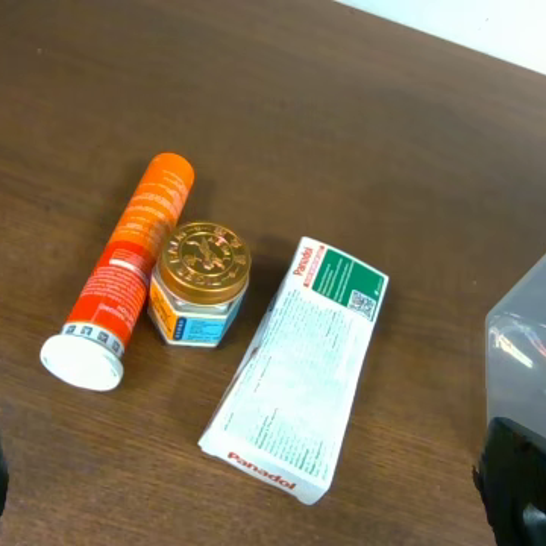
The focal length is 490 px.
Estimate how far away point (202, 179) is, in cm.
31.6
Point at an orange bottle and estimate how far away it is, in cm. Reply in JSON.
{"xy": [82, 351], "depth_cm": 19.7}
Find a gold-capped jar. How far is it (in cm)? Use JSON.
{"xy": [200, 279], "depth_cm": 20.4}
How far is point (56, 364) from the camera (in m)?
0.205
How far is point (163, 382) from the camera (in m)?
0.226
